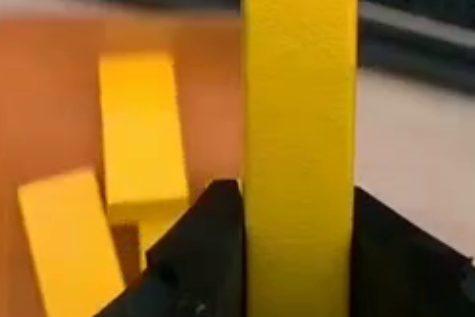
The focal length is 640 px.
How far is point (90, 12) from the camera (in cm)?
28.0
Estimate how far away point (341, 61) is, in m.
0.084
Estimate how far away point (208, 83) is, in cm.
28.0
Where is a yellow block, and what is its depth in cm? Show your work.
Position in the image: (302, 143)
Edges: (241, 191), (352, 192)
Apparent size = sqrt((352 - 241)**2 + (192 - 191)**2) = 111 px
Real size ~ 1.5 cm
Distance from the camera = focal length * real size / apparent size = 640 * 1.5 / 111 = 8.6 cm
